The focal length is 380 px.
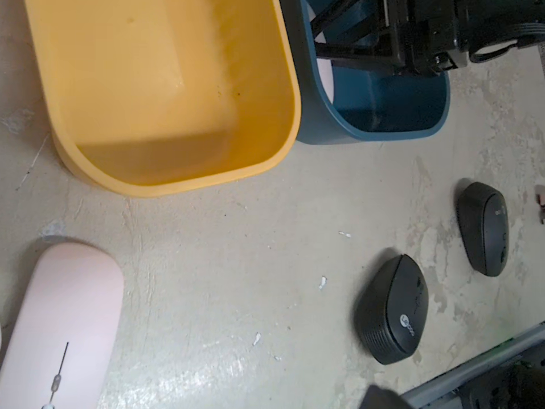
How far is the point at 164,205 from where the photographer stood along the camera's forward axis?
0.260 meters

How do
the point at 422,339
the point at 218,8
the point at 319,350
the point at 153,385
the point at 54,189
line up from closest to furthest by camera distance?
the point at 54,189 → the point at 153,385 → the point at 218,8 → the point at 319,350 → the point at 422,339

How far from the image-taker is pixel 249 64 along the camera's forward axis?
0.280 metres

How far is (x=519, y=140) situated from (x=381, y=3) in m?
0.419

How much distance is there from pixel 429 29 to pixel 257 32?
106mm

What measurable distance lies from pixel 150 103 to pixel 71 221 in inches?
3.70

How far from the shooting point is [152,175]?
9.97 inches

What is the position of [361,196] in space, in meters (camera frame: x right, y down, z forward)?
(0.078, -0.008, 0.388)

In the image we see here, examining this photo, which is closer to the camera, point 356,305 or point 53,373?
point 53,373

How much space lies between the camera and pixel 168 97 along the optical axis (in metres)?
0.267

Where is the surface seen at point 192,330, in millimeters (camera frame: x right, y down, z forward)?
(-58, 82, 264)

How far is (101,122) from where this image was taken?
233 millimetres

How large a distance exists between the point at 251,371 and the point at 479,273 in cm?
32.0

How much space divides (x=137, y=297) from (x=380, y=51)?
22.7 centimetres

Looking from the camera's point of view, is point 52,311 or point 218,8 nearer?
point 52,311

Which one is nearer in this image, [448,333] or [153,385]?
[153,385]

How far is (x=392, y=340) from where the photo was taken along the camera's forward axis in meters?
0.351

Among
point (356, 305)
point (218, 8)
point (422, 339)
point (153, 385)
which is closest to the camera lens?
point (153, 385)

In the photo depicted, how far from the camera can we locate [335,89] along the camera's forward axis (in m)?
0.384

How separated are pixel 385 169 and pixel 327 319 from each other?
0.157 metres

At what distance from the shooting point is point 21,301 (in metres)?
0.199

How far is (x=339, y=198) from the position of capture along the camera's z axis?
37.0cm

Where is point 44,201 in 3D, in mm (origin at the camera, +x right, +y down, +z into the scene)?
(-140, -1, 211)
